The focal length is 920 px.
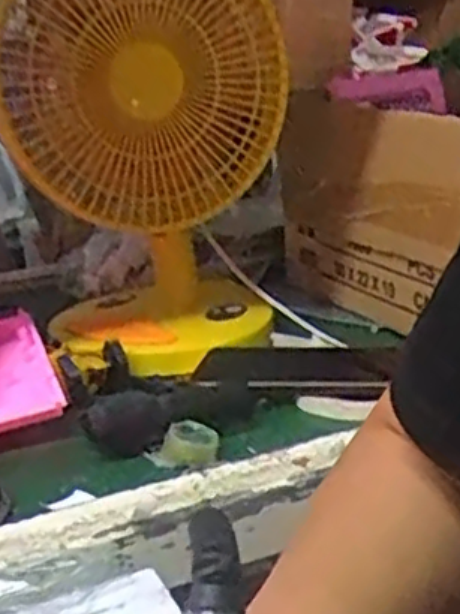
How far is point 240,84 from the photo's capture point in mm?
721

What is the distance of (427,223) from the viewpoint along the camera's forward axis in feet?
2.25

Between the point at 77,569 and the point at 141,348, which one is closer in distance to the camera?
the point at 77,569

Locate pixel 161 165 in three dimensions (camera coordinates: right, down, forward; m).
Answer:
(-0.051, -0.105, 0.718)

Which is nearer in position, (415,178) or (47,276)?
(415,178)

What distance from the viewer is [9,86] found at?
26.02 inches

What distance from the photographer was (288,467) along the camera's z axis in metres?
0.55

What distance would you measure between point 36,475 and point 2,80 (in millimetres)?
268

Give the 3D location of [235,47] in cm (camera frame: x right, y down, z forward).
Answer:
(0.6, -19.0, 71.4)

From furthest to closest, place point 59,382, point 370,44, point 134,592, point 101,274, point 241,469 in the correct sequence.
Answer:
point 370,44 → point 101,274 → point 59,382 → point 241,469 → point 134,592

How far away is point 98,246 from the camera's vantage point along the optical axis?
94.9 centimetres

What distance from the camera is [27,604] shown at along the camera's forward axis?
0.46 m

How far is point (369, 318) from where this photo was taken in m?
0.81

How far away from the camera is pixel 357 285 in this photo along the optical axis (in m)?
0.81

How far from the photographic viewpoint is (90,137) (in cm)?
69.7

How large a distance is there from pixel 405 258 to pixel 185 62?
22.1 centimetres

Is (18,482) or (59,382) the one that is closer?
(18,482)

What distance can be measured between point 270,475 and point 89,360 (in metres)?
0.22

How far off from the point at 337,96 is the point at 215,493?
0.50m

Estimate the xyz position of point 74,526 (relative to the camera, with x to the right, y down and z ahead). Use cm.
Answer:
(-8.6, 12.1, 50.8)

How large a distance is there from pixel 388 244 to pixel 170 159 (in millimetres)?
180

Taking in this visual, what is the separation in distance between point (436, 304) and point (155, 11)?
446mm

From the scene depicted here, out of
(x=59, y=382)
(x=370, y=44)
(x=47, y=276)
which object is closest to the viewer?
(x=59, y=382)
